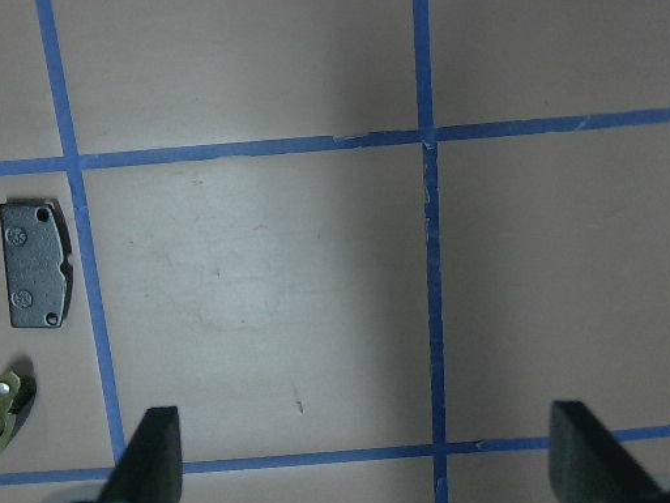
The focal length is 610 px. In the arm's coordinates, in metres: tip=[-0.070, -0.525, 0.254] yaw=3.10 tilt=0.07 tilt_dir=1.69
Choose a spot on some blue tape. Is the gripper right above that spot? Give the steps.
Blue tape: at (85, 248)
Where the gripper would land: (330, 215)
Error right in the image: about -0.171 m
Error up in the image: about -0.019 m
Image right, in the arm's axes = (cos(yaw), sin(yaw)) = (cos(3.10), sin(3.10)) = (-0.999, 0.042)
Image up, in the arm's axes = (-sin(yaw), cos(yaw)) = (-0.042, -0.999)
Move = error right * image right + error up * image up = -0.171 * (-0.999, 0.042) + (-0.019) * (-0.042, -0.999) = (0.172, 0.012) m
Target = tip + move = (-0.070, -0.525) + (0.172, 0.012) = (0.102, -0.513) m
Distance to move = sqrt(0.172^2 + 0.012^2) = 0.172 m
Lined up (within 0.02 m)? 0.172 >= 0.02, so no
